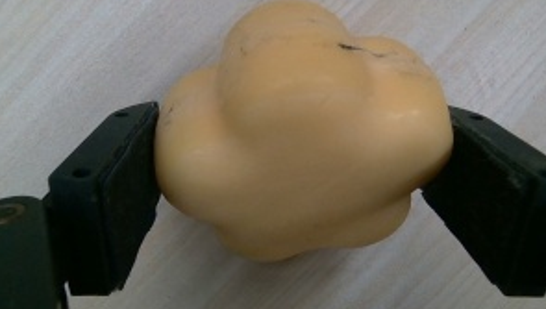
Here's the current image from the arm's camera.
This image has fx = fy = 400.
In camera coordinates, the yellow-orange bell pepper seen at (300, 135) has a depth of seven centimetres.
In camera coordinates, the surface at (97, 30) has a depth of thirteen centimetres.
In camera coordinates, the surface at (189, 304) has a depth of thirteen centimetres.
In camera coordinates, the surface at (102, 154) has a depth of seven centimetres.
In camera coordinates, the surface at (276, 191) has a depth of eight centimetres.
